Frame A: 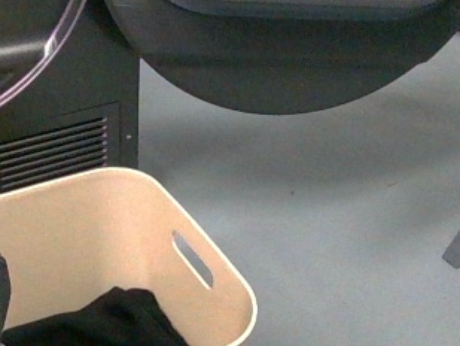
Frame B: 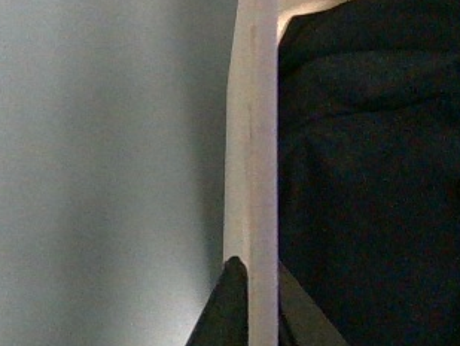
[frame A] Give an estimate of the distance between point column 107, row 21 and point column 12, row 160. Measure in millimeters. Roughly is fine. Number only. 216
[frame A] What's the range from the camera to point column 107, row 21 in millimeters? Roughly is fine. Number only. 741
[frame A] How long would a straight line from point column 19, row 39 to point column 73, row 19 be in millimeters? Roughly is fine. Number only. 70
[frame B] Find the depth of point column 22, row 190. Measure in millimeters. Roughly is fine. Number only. 304
